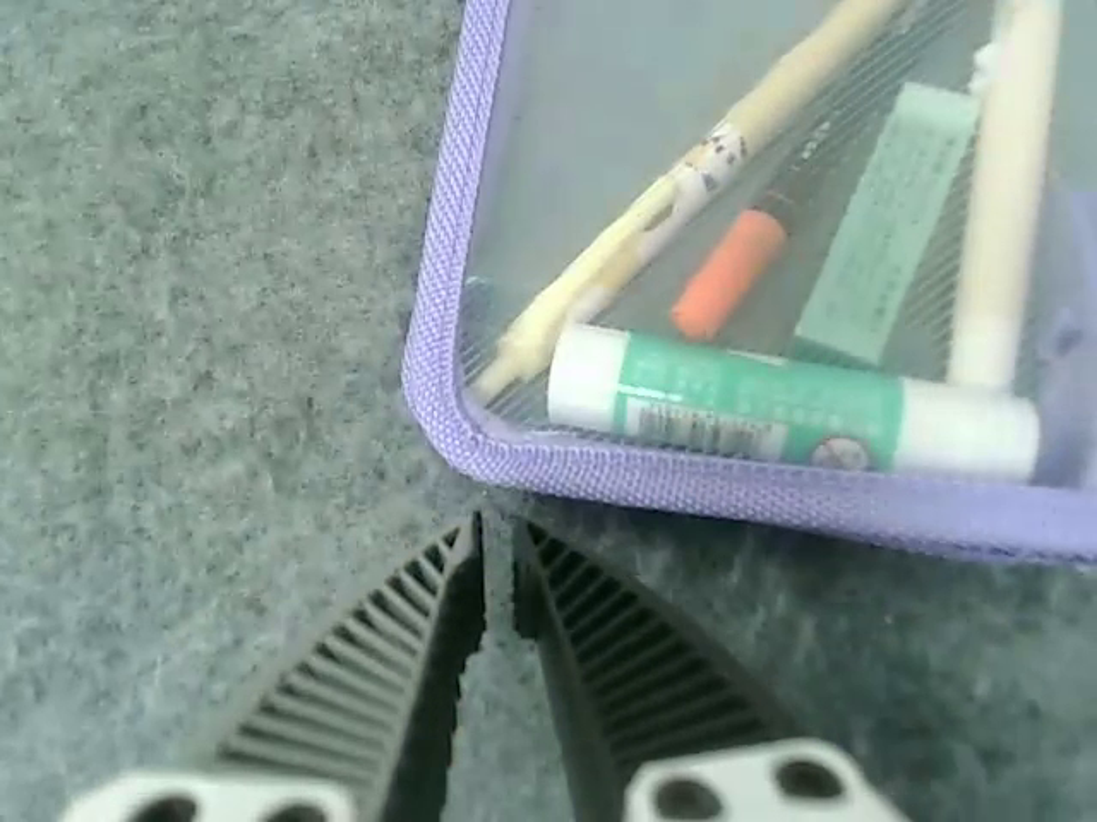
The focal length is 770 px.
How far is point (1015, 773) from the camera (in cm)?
13.6
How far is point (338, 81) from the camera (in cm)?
18.8
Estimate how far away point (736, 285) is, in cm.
16.2
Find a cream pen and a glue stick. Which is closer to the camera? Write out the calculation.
Cream pen: pixel (641, 232), depth ~ 16.7 cm
Glue stick: pixel (653, 389), depth ~ 14.5 cm
Depths: 14.5 < 16.7
Closer: glue stick
